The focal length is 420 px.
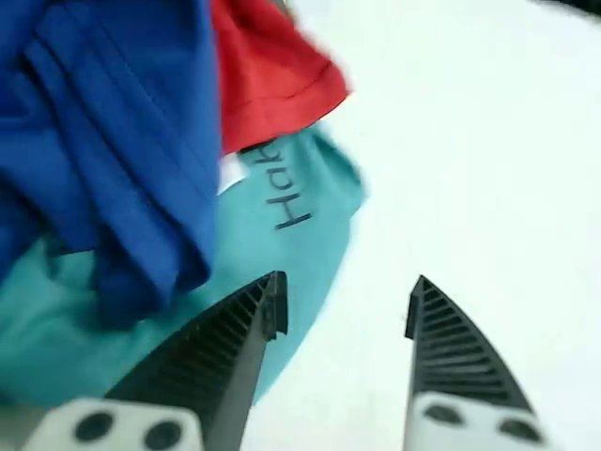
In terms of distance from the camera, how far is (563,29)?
1.371ft

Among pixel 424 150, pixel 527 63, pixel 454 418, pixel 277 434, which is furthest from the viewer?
pixel 527 63

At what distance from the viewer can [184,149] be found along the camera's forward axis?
0.146 m

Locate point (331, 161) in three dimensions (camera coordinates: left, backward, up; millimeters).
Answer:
(-11, -216, 33)

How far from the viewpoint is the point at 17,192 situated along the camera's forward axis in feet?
0.484

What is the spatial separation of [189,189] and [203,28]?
0.192 feet

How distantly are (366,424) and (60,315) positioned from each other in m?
0.125

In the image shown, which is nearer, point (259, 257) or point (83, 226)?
point (83, 226)

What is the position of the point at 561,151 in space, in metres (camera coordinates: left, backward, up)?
(-0.185, -0.313, 0.055)

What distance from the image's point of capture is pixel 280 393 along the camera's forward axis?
6.83 inches

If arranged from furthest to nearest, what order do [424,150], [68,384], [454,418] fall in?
[424,150] → [68,384] → [454,418]

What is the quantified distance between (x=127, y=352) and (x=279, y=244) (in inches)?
2.86

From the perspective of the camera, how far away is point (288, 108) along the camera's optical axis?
0.697 feet

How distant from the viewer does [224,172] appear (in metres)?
0.190

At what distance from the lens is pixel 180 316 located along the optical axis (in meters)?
0.163

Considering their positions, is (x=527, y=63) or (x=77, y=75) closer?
(x=77, y=75)

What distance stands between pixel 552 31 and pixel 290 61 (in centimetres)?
32.4

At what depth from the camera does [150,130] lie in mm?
145

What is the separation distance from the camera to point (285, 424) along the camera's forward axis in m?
0.168

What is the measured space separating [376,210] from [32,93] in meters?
0.165

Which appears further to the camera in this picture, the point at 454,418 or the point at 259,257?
the point at 259,257

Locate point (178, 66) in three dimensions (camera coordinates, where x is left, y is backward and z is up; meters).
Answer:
(0.046, -0.150, 0.056)

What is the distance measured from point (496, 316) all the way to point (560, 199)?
0.373 feet
